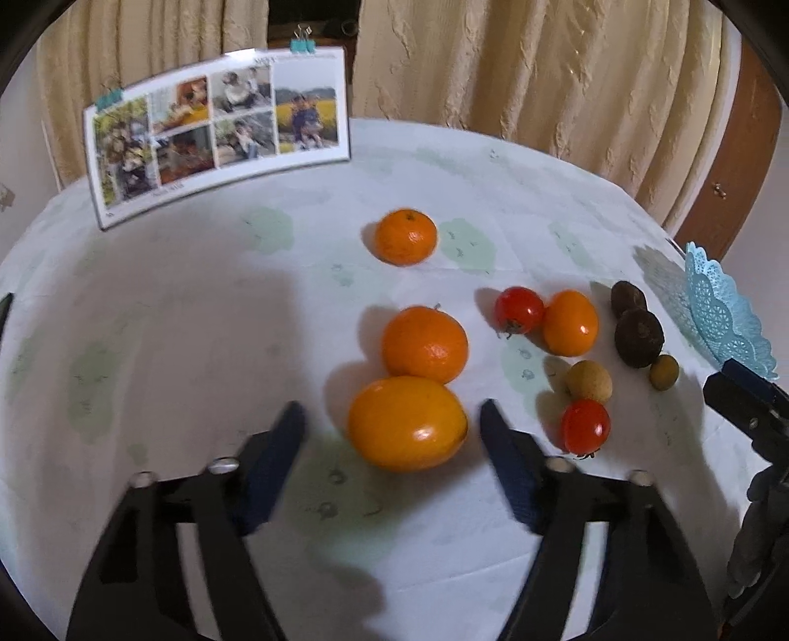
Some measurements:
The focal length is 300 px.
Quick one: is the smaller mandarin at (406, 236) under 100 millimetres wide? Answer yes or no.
yes

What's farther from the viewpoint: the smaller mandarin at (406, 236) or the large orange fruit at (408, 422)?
the smaller mandarin

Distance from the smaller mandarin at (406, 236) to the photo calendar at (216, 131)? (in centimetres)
23.2 centimetres

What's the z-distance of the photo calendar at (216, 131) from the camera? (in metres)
0.217 metres

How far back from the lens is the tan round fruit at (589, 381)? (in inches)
5.2 inches

